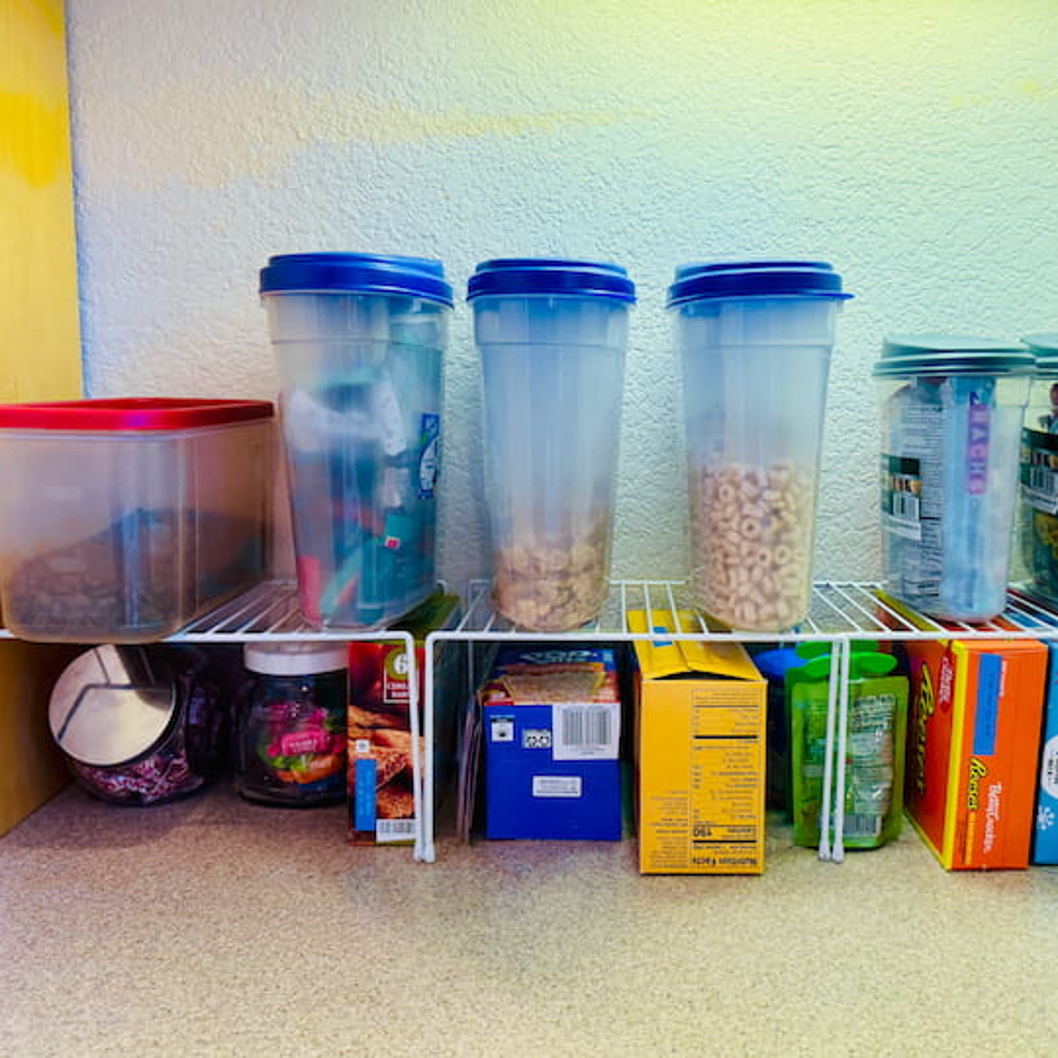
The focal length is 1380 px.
What's the z-distance of the orange snack box at (x=974, y=749) from the camera in centimetres?
Answer: 86.8 centimetres
What's the z-distance of the cardboard box at (x=698, y=753) from the camera in centimetres?
Answer: 86.4 centimetres
What's the z-distance of the spot at pixel (x=42, y=488) from the camera in centimetres?
Answer: 84.4 centimetres
What's the z-distance of the red lid at (x=126, y=414) from the camera in centimetres?
Answer: 83.1 centimetres
